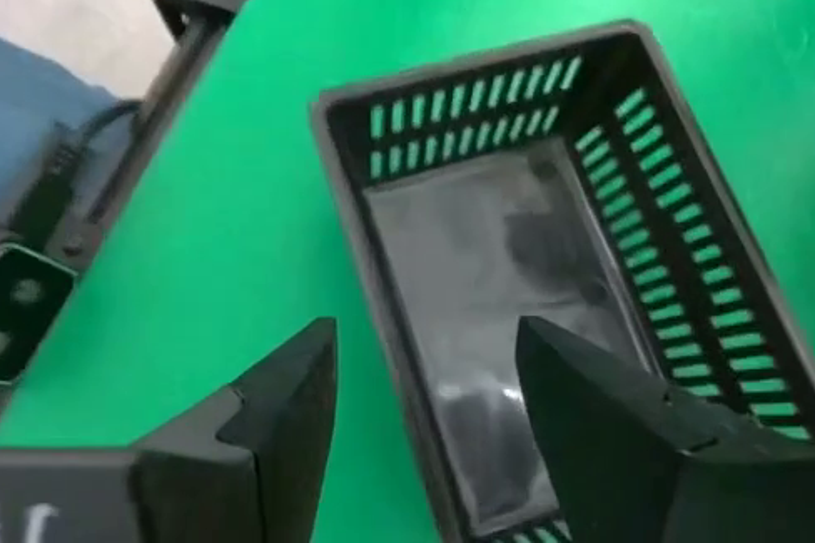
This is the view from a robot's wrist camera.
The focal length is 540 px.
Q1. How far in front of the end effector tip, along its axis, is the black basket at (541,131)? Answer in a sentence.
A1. The black basket at (541,131) is 11 cm ahead.

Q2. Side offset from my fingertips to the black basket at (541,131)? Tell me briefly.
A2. Looks like 5 cm to the right.

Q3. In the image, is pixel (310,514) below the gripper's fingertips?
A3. Yes.

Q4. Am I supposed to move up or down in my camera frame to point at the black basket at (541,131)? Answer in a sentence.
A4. It has to go up to point at the black basket at (541,131).

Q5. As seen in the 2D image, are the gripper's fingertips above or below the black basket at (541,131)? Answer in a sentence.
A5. The gripper's fingertips appear below the black basket at (541,131) in the 2D image.

